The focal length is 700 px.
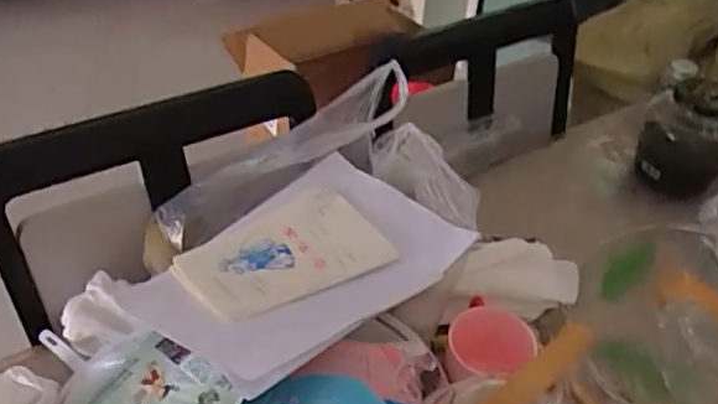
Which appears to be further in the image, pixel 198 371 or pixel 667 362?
pixel 667 362

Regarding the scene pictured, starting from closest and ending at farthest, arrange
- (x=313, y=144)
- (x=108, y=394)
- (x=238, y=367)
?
(x=238, y=367) → (x=108, y=394) → (x=313, y=144)

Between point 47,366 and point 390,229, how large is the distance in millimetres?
376

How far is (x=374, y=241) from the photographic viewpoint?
0.703 metres

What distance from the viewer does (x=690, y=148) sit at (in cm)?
98.4

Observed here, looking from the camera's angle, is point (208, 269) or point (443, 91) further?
point (443, 91)

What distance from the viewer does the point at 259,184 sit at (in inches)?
29.88

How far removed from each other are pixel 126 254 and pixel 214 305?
25.8 cm

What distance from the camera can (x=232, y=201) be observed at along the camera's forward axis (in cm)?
76.4

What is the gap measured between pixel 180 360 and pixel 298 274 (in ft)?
0.457

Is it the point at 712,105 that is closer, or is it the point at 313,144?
the point at 313,144

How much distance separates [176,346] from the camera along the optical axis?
60.5cm

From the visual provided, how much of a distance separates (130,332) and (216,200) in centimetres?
16.4

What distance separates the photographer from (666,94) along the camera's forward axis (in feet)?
3.195

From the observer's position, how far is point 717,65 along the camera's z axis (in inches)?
47.56

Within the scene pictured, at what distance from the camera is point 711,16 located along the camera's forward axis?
1.357m

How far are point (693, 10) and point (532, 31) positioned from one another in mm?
534

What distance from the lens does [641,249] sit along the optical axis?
0.884m

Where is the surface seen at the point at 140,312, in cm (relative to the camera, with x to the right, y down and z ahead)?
(-19.9, 10.2, 64.0)

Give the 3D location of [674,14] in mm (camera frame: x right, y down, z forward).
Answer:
(629, -371, 1411)

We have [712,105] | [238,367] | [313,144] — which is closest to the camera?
[238,367]

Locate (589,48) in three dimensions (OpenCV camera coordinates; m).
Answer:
(0.464, -0.304, 1.419)

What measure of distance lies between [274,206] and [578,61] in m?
0.898
